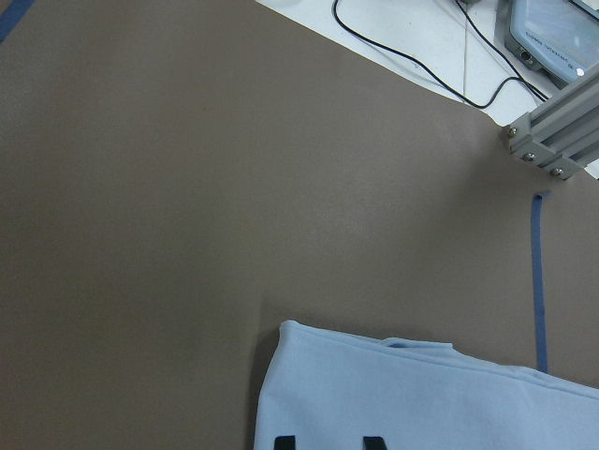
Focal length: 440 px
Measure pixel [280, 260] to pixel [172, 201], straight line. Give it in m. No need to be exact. 0.07 meters
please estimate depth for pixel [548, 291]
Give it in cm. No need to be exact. 34 centimeters
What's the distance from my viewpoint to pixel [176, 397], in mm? 209 millimeters
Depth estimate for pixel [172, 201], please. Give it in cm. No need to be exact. 25 centimeters
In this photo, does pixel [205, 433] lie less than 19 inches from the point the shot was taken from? Yes
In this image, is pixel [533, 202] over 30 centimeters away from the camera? Yes
